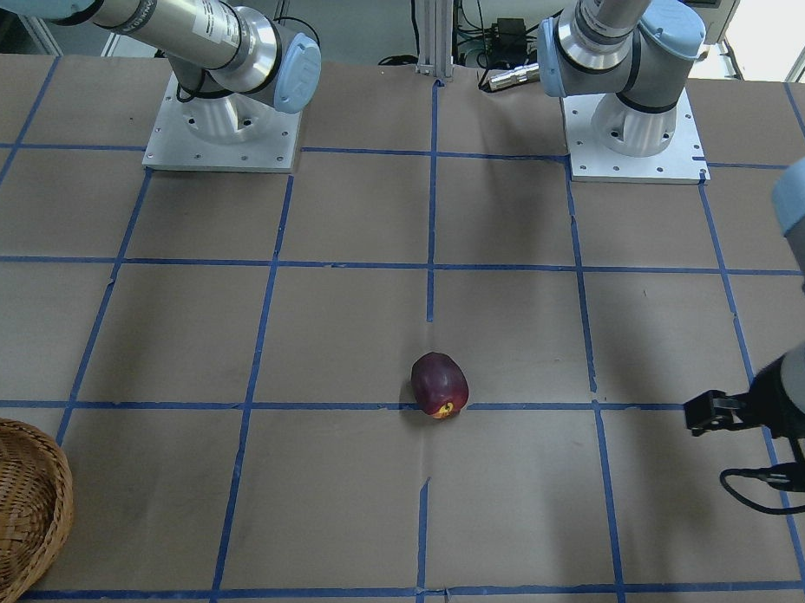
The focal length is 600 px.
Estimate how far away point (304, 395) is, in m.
0.85
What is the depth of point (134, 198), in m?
1.01
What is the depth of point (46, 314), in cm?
90.0
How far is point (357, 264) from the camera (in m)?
0.97
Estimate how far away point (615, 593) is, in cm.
74.1
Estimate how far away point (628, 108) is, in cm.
103.4
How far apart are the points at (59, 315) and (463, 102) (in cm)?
76.8
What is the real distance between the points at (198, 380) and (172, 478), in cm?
14.0
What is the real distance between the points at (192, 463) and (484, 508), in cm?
39.0
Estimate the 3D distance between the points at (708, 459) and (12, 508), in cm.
89.4
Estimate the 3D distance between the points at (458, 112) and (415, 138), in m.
0.11
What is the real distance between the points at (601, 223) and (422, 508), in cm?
55.7
